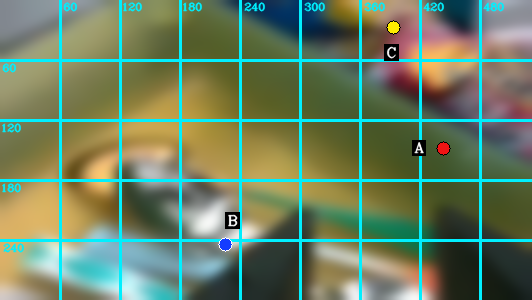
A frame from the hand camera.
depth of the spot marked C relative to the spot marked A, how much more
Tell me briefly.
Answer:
5.0 centimetres behind.
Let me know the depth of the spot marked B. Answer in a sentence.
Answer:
Its depth is about 21.9 centimetres.
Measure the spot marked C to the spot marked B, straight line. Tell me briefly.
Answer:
Around 15.2 centimetres, point to point.
